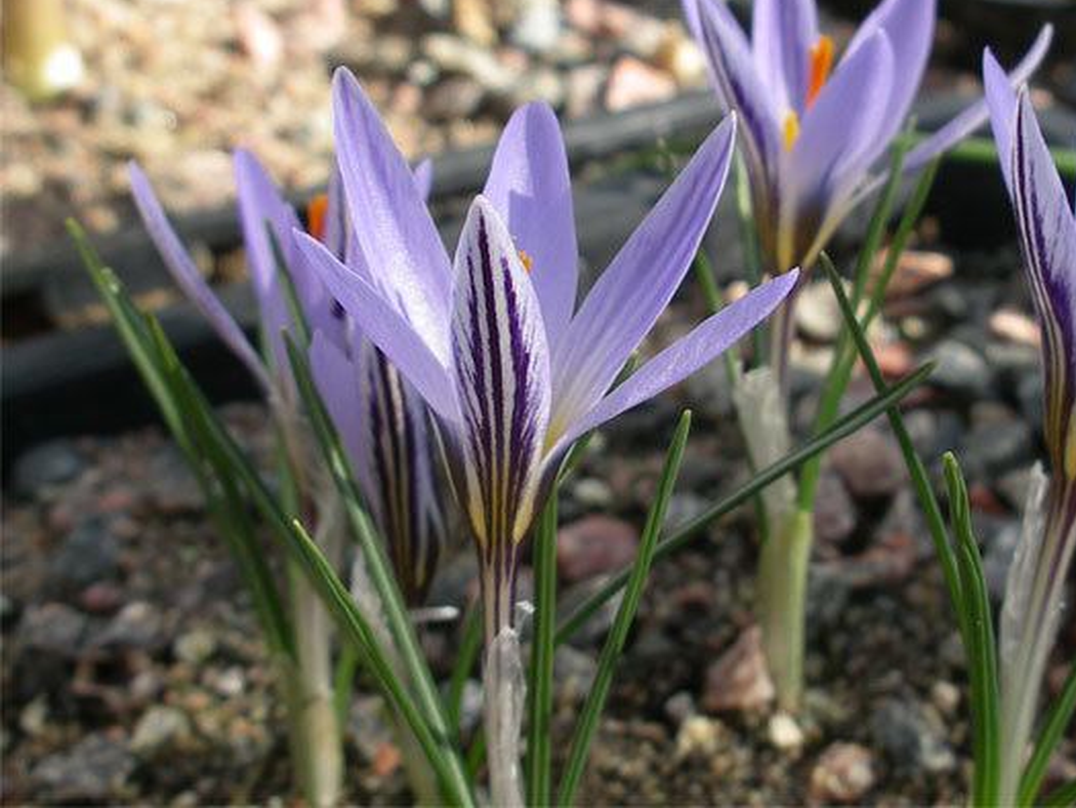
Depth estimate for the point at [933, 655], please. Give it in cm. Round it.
38 centimeters from the camera.
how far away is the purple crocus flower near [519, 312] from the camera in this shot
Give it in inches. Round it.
The purple crocus flower near [519, 312] sits about 10 inches away.
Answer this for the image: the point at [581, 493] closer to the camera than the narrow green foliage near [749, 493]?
No.
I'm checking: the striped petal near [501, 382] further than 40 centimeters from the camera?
No.
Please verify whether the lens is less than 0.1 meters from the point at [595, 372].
No.
